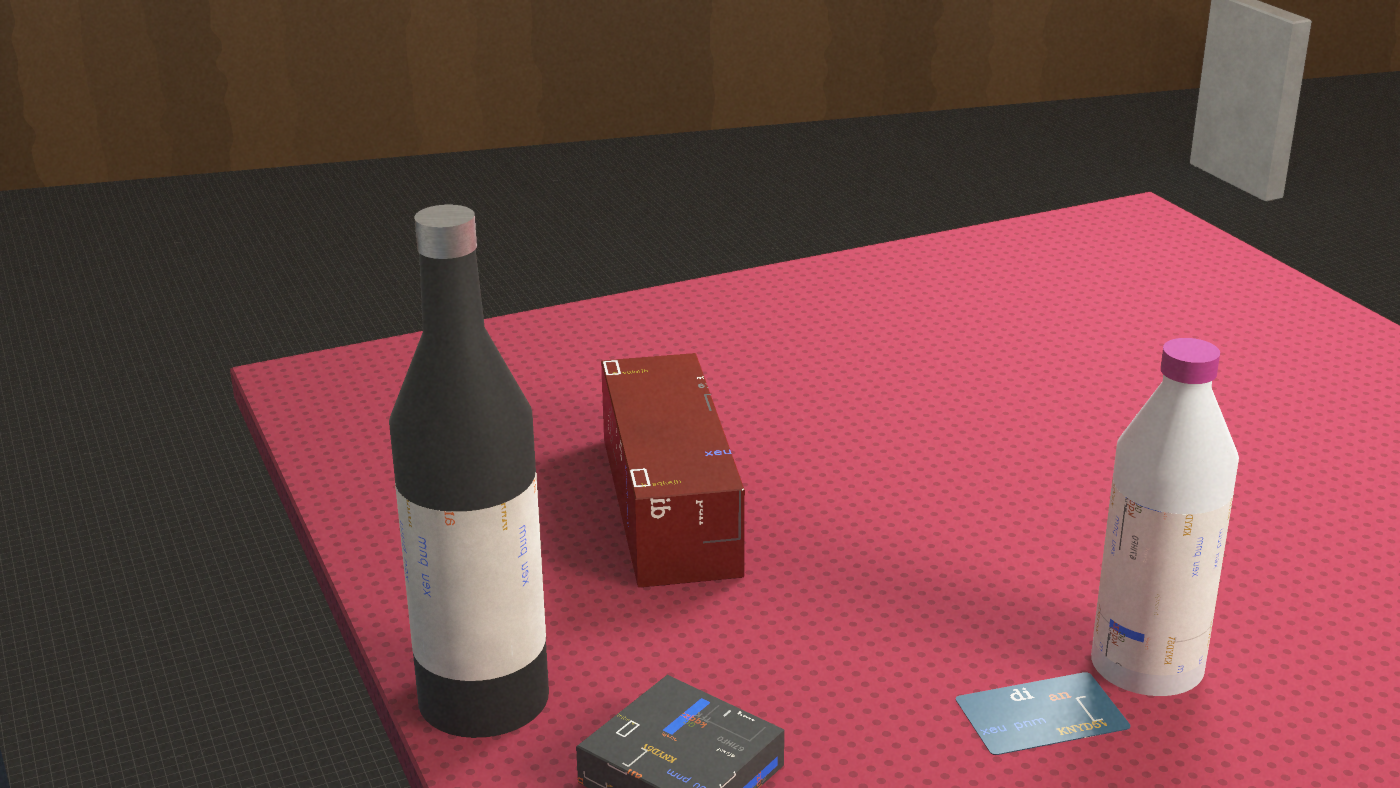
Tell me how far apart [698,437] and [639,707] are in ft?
0.777

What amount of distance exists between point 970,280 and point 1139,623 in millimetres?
583

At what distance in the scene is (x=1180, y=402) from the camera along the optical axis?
0.941 m

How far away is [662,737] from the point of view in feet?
3.078

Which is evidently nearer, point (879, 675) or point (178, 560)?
point (879, 675)

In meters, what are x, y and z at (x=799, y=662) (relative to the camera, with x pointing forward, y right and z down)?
(1.040, 0.060, 0.161)

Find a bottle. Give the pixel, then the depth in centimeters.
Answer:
(1166, 530), 95.7 centimeters

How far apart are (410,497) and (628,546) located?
0.261 meters

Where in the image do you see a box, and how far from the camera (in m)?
[680,743], 0.934 m

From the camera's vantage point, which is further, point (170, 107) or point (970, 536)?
point (170, 107)

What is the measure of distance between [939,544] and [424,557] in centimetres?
37.9

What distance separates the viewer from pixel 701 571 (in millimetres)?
1111

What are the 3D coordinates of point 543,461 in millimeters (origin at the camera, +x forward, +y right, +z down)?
(1253, -113, 49)

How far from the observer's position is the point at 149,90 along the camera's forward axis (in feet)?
13.601

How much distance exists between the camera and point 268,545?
278.8cm

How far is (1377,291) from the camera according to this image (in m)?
3.613

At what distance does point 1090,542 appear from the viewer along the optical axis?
3.785 ft

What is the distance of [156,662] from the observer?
2.516 m

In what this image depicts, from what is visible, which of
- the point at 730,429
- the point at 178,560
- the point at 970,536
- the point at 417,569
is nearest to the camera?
the point at 417,569
